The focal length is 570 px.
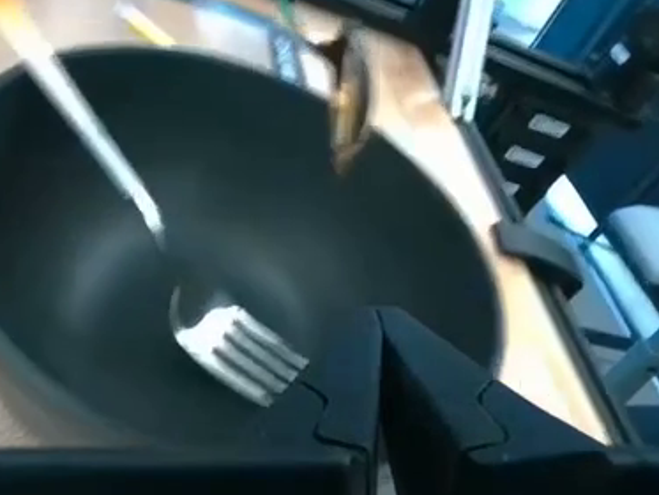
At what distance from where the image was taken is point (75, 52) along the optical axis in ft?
0.54

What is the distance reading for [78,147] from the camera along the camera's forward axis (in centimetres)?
17.5

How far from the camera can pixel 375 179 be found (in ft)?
0.69

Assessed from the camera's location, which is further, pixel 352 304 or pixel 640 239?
pixel 640 239

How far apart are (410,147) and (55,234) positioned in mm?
254

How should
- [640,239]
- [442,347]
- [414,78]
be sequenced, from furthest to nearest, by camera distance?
[640,239] > [414,78] > [442,347]

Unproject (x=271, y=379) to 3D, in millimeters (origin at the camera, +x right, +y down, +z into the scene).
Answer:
(-20, 46, 200)

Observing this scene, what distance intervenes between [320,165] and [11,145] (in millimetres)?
107

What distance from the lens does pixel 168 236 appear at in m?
0.21

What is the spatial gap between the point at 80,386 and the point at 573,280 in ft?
0.91

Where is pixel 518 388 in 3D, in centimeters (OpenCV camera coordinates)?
(8.5, 6.3, 25.9)

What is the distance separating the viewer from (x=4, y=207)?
0.15m

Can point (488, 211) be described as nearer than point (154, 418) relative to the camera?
No

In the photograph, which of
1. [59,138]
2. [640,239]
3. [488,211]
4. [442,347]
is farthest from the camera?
[640,239]

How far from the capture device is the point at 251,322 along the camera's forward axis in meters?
0.21

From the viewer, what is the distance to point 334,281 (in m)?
0.21

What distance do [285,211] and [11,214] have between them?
0.318ft

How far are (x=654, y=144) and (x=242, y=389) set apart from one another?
2.34 m

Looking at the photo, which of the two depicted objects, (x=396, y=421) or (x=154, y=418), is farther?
(x=154, y=418)

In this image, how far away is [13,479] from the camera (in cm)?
3.5

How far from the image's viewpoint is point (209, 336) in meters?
0.20

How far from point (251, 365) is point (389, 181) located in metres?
0.08

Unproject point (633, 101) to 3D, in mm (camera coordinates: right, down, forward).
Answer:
(318, -152, 592)
